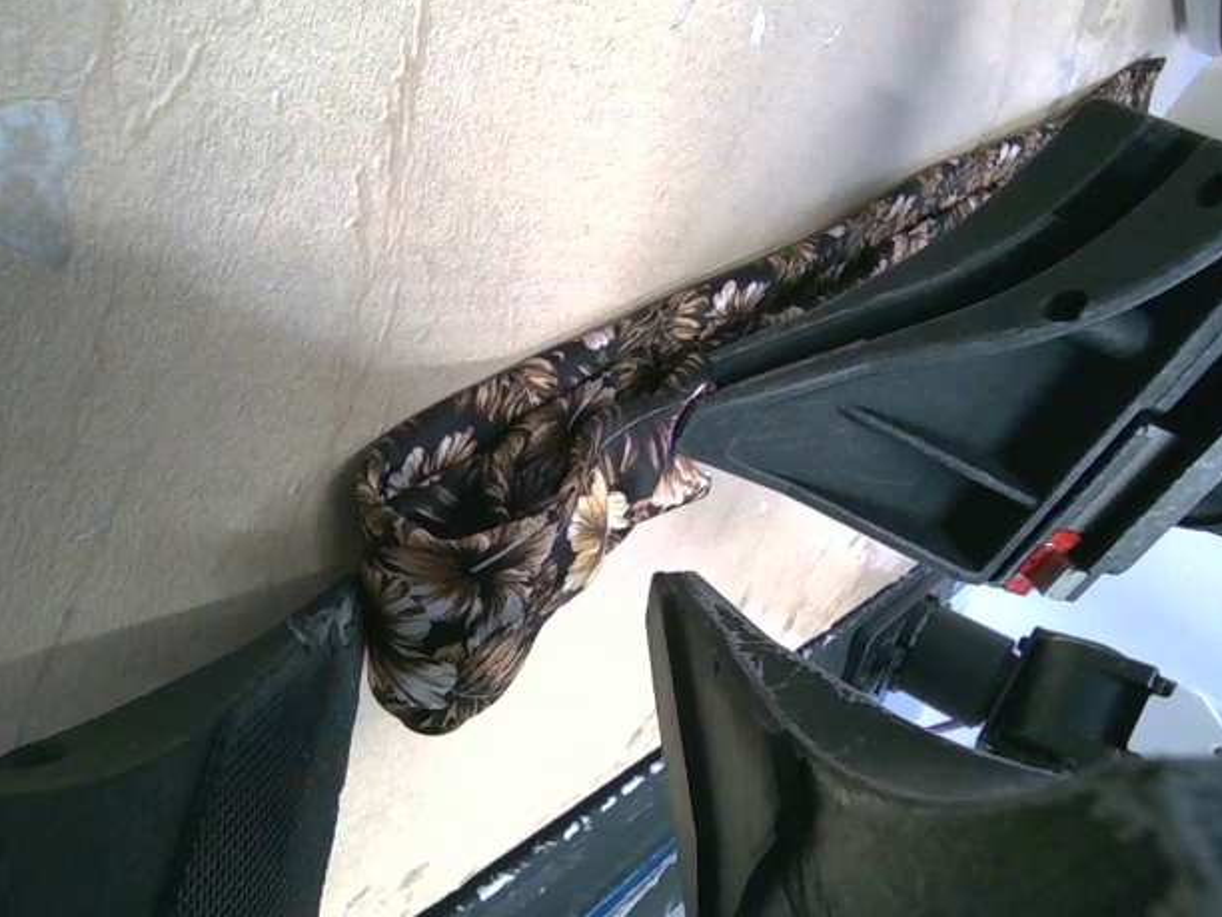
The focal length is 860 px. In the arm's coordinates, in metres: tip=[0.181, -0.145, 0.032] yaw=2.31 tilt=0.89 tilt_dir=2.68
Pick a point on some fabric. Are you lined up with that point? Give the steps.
Fabric: at (512, 482)
Going straight down, the gripper lands at: (524, 590)
Error right in the picture ≈ 0.012 m
Error up in the picture ≈ 0.011 m
Picture right, in the arm's axes = (cos(yaw), sin(yaw)) = (cos(2.31), sin(2.31)) = (-0.674, 0.739)
Picture up, in the arm's axes = (-sin(yaw), cos(yaw)) = (-0.739, -0.674)
Move = error right × picture right + error up × picture up = 0.012 × (-0.674, 0.739) + 0.011 × (-0.739, -0.674) = (-0.016, 0.001) m
New position = tip + move = (0.181, -0.145) + (-0.016, 0.001) = (0.165, -0.144) m
Length of the move = √((-0.016)² + 0.001²) = 0.016 m
Lined up (within 0.02 m)? 0.016 < 0.02, so yes
